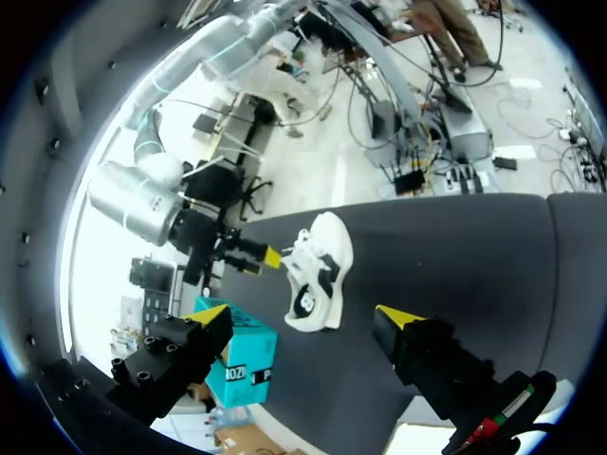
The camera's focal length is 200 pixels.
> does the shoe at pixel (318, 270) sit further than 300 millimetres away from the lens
Yes
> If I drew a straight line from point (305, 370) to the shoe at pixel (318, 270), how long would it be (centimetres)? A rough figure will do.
About 29 centimetres
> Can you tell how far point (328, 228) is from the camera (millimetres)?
About 475 millimetres
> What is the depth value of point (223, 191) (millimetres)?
About 2012 millimetres
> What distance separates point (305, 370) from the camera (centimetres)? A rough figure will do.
About 45 centimetres
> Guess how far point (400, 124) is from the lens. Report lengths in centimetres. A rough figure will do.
About 100 centimetres
